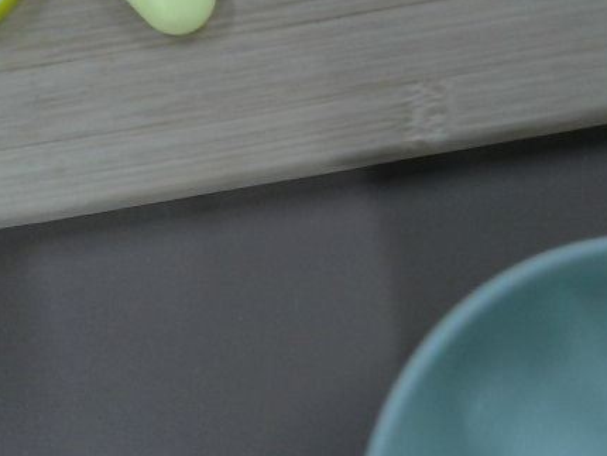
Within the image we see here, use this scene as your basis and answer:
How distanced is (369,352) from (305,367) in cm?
2.0

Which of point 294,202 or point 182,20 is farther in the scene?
point 294,202

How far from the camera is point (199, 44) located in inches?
7.38

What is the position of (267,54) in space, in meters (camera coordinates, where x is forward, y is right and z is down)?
(0.187, -0.010, -0.050)

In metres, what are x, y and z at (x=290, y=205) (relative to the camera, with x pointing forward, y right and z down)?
(0.201, -0.004, -0.007)

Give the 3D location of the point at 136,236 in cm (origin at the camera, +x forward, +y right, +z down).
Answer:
(20.1, -5.1, 0.3)

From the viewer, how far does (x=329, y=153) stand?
18.6cm

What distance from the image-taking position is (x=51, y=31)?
18.8cm

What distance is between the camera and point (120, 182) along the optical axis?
0.186 metres

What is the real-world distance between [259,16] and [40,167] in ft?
0.248

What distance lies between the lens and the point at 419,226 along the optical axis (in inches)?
7.88

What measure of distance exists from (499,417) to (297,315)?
0.067m

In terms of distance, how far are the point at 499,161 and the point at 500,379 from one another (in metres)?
0.065

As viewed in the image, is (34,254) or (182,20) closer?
(182,20)

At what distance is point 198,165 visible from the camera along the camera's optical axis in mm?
186

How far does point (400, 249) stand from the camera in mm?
200

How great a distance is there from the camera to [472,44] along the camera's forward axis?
187mm

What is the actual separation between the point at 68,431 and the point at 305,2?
0.476 ft

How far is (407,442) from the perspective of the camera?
18.7 cm

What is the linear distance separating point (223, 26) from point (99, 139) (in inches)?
1.88
